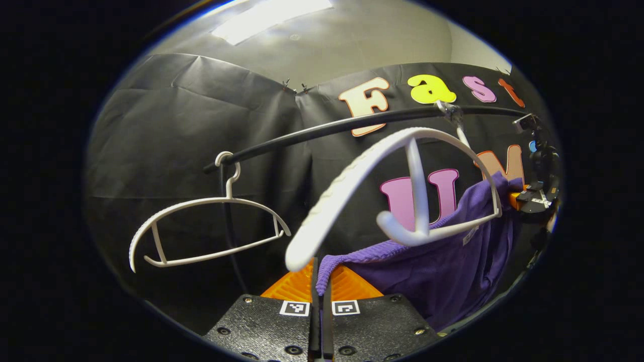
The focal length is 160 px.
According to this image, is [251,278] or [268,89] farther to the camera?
[268,89]

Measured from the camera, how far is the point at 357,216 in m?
0.63

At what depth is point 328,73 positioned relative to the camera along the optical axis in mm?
869

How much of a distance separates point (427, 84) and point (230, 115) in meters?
0.86

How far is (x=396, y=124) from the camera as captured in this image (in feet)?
1.90

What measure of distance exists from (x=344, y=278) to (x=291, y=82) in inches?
48.95

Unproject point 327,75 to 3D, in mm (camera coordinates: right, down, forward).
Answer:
(43, -840, 870)

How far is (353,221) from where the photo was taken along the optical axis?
632 millimetres

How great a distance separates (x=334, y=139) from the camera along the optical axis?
72.3 cm

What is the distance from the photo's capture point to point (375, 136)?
625 millimetres

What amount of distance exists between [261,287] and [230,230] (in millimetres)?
360

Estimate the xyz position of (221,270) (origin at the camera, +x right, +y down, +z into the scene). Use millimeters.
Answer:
(-277, 274, 318)

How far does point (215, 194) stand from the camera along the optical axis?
0.36 metres

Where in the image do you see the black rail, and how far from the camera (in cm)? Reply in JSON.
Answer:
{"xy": [322, 133], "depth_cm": 20.0}

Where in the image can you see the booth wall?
(165,136)

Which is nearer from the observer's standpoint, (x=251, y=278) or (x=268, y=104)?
(x=251, y=278)

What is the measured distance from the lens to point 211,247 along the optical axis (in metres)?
0.32

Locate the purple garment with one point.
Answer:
[443, 271]

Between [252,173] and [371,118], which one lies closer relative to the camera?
[371,118]

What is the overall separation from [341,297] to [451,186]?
602 millimetres
